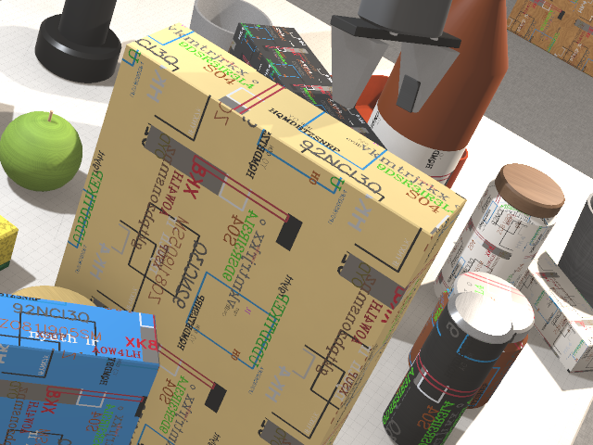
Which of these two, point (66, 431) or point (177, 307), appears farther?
point (177, 307)

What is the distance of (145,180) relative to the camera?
2.119 ft

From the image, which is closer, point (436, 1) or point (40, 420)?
point (40, 420)

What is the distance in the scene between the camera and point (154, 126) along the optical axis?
62.7cm

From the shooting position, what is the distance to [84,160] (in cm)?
101.5

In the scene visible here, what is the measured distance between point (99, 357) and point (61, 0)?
756 millimetres

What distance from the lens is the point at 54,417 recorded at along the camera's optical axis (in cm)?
59.4

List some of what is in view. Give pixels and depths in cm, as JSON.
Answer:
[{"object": "jar", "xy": [505, 227], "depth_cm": 96.1}, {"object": "box", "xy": [247, 245], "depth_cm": 62.9}]

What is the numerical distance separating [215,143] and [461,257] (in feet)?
1.450

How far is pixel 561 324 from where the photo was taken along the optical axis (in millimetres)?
1028

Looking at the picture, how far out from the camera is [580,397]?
0.998 metres

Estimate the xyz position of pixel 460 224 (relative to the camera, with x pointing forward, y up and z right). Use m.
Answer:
(1.160, -0.002, 0.174)

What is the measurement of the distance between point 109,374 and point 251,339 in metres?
0.104

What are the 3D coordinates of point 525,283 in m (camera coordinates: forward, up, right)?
(1.068, -0.059, 0.223)

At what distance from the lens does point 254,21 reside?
1.137m

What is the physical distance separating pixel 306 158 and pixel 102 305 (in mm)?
194

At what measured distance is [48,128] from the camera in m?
0.922

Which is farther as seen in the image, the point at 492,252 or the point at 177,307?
the point at 492,252
